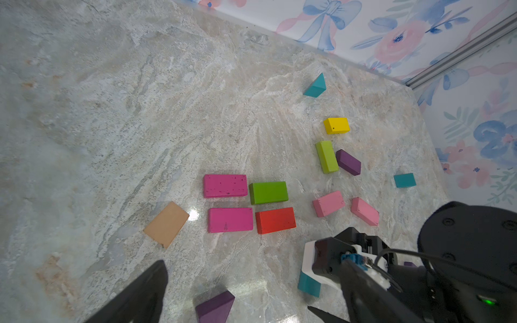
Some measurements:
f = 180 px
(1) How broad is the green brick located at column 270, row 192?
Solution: Close to 2.9 centimetres.
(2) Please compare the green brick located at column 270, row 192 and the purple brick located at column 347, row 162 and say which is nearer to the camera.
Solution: The green brick.
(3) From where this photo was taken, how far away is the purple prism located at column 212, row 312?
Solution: Estimated at 19.1 centimetres.
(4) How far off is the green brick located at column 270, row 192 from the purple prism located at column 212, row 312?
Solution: approx 15.2 centimetres
